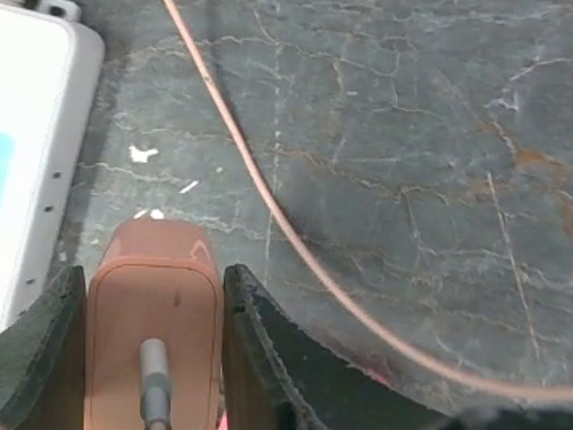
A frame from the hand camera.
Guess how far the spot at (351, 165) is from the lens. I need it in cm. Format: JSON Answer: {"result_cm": 25.0}
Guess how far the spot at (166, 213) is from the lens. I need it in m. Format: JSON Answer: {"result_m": 0.259}
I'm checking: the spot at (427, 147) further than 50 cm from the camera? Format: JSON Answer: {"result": false}
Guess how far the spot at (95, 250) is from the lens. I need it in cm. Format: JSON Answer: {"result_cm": 26.4}
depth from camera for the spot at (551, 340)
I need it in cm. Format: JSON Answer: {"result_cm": 24.7}
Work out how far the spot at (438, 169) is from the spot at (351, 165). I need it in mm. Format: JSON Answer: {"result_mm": 29}
